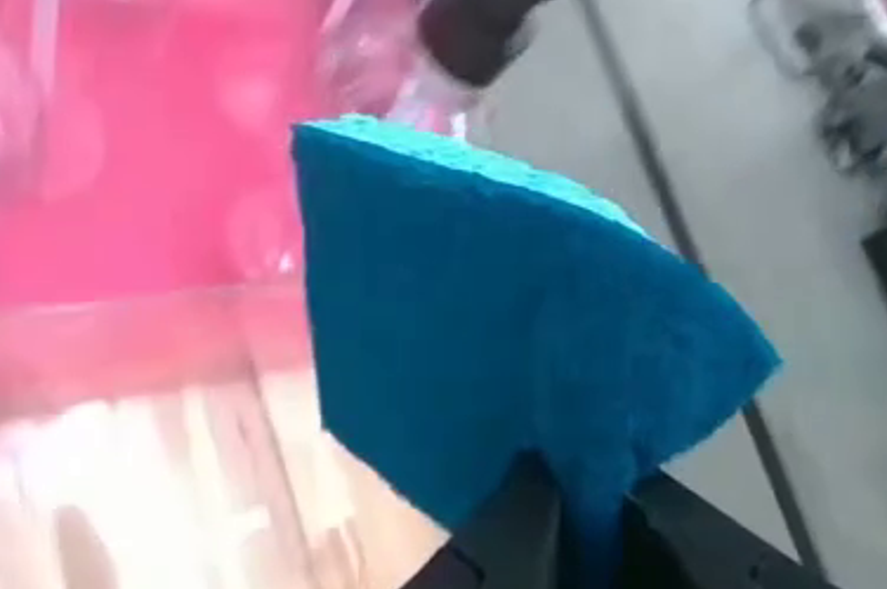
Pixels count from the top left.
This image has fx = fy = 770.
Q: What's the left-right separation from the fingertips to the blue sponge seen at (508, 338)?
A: 0.4 inches left
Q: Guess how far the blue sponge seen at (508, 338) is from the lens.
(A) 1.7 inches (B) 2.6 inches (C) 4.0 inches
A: C
